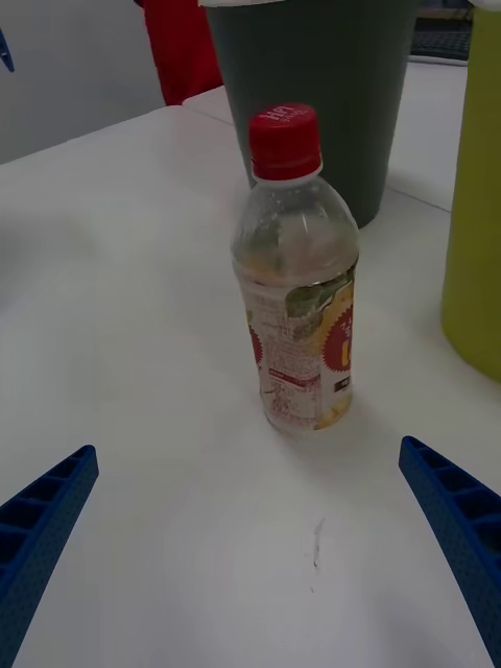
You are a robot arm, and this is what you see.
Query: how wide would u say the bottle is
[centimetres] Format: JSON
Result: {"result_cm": 6.3}
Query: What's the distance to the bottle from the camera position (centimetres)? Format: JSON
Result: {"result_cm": 20.1}
